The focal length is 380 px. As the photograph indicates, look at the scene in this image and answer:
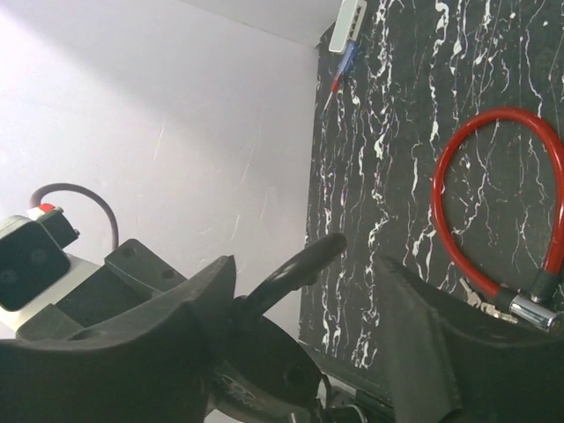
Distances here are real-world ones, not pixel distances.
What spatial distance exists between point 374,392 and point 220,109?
642 mm

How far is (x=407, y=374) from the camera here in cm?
9.7

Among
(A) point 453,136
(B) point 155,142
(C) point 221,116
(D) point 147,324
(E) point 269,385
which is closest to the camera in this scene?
(D) point 147,324

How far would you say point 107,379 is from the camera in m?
0.06

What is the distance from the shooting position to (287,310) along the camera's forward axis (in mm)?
859

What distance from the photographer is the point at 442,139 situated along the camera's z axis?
487 mm

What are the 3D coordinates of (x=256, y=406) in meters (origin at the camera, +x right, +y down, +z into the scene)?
(-0.010, 0.079, 0.154)

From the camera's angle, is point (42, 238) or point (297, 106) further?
point (297, 106)

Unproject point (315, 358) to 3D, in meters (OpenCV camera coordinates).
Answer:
(0.064, 0.280, 0.723)

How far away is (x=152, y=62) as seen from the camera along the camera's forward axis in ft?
2.67

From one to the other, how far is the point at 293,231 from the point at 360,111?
32.7 cm

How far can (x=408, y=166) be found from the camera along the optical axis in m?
0.55

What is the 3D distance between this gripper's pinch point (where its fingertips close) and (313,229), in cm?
66.2

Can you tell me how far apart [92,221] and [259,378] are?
2.274 ft

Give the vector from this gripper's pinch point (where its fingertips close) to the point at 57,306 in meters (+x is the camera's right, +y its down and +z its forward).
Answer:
(-0.133, 0.032, 0.070)

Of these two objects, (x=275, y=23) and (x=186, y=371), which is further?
(x=275, y=23)

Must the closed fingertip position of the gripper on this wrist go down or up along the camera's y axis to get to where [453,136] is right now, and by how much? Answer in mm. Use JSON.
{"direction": "up", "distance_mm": 114}

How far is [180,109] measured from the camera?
826 mm

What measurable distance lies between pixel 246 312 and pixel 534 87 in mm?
395

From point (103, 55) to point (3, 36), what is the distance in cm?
15.8

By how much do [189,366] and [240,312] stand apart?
52 millimetres

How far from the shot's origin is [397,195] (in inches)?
22.11

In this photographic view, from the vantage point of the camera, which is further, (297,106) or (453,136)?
(297,106)

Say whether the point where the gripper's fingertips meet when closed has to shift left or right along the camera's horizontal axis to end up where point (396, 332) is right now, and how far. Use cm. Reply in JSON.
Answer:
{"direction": "right", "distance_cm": 2.3}

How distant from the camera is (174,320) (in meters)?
0.09

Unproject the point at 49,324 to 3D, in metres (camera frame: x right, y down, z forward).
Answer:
(-0.120, 0.059, 0.206)

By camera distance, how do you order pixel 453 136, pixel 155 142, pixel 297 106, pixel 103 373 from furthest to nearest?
pixel 297 106 → pixel 155 142 → pixel 453 136 → pixel 103 373
